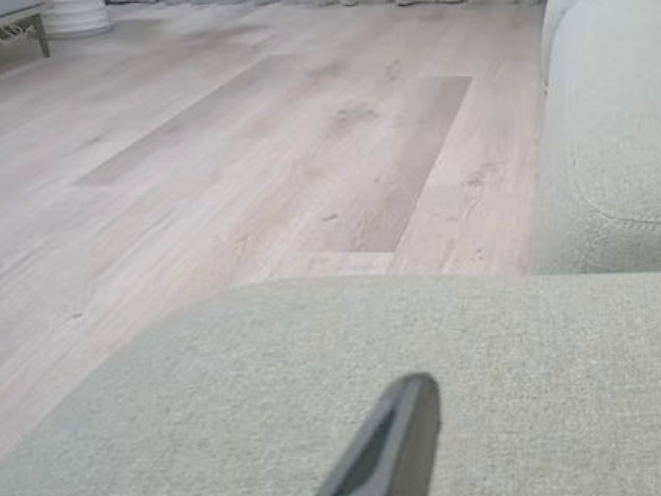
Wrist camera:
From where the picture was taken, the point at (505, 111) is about 2.04 m away.
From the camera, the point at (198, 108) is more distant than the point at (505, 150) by 0.53 m.
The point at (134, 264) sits 1.43 m from the camera.
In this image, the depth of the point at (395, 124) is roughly 2.01 m.
